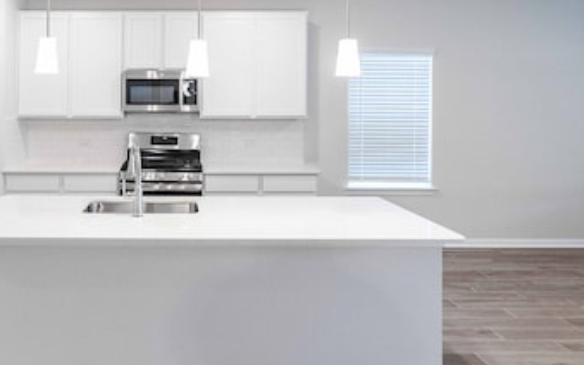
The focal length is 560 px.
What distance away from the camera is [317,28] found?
5515mm

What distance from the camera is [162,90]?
500cm

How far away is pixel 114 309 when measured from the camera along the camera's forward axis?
2.62 meters

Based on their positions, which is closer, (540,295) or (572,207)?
(540,295)

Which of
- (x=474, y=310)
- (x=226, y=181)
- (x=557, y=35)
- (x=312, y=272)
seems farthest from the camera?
(x=557, y=35)

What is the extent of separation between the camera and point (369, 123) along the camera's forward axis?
5.78 metres

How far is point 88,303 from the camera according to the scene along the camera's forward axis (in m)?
2.59

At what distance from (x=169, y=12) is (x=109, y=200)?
242cm

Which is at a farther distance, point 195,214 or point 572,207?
point 572,207

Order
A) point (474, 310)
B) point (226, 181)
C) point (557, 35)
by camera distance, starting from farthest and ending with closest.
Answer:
point (557, 35)
point (226, 181)
point (474, 310)

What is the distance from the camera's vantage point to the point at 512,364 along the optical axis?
11.3 ft

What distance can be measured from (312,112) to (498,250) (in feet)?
7.45

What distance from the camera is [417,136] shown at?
589 cm

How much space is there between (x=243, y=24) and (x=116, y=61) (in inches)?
48.2

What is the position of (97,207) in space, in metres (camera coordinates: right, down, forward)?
(-1.10, 0.14, 3.10)

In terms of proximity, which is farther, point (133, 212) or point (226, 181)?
point (226, 181)

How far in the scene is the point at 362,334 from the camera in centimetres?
282

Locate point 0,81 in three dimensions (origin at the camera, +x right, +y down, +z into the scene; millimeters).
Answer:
(-2547, -875, 4589)

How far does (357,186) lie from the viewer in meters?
5.77

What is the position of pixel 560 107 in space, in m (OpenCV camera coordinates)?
(2.63, -0.77, 6.00)

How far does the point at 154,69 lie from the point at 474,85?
3.17m

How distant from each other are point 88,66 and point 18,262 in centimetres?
288

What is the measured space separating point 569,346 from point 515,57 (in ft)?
10.3
